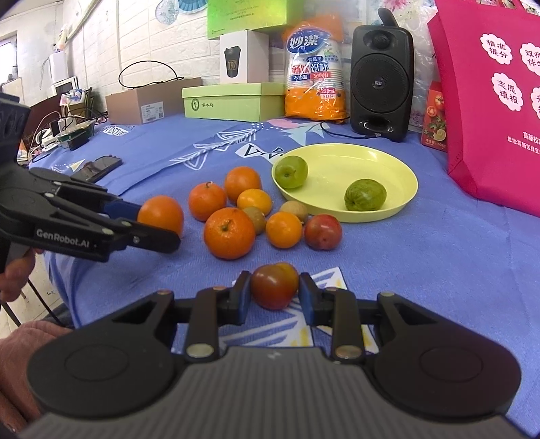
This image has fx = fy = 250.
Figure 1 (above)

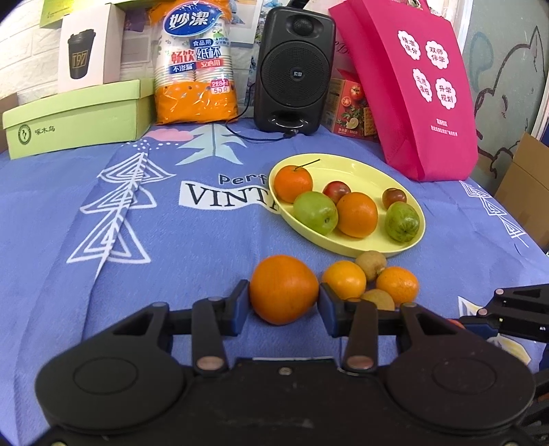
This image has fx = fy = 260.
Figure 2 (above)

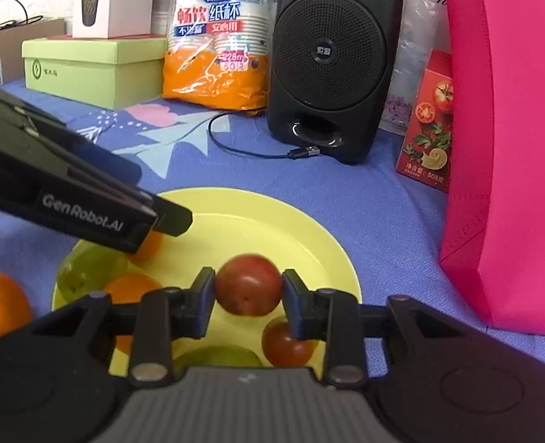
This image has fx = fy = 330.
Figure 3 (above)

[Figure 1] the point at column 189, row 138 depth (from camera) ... 515 mm
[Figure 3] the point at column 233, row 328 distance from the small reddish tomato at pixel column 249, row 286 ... 67 mm
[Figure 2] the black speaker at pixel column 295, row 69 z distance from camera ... 373 mm
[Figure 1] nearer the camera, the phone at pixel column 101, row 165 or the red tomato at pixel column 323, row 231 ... the red tomato
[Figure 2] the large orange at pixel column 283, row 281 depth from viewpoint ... 135 mm
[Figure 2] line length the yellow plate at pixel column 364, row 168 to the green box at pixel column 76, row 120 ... 462 mm
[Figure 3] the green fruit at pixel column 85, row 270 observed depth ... 176 mm
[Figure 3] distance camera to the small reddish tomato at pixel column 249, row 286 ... 127 mm
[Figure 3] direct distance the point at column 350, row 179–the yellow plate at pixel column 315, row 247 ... 118 mm
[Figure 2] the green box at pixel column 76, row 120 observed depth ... 282 mm
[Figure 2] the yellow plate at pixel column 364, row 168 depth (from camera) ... 354 mm
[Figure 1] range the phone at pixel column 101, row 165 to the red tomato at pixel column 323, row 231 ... 458 mm
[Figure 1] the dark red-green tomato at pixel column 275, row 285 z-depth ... 132 mm
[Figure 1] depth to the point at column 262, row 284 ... 133 mm
